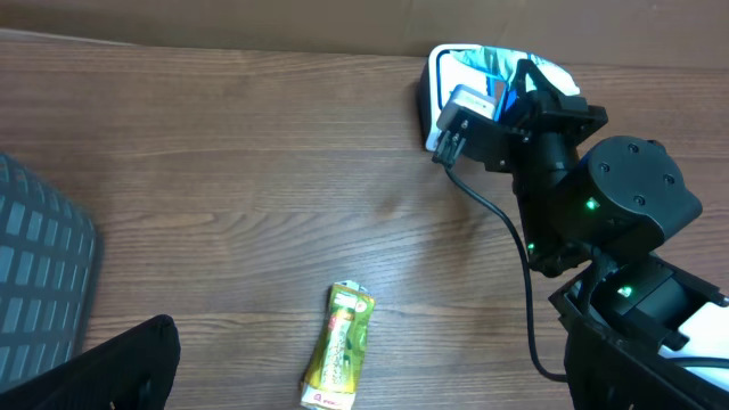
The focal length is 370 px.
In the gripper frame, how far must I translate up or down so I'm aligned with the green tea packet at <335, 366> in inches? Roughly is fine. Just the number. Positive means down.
10

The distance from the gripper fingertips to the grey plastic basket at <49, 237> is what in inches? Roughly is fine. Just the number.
14

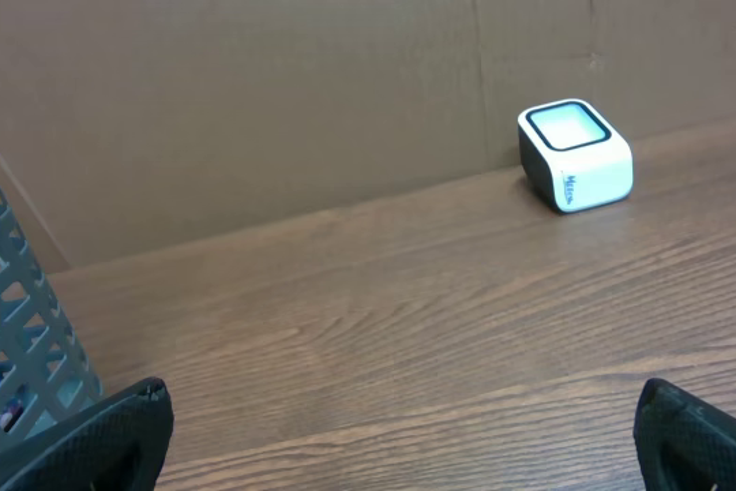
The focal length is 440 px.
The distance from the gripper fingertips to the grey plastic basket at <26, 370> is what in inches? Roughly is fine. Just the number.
10

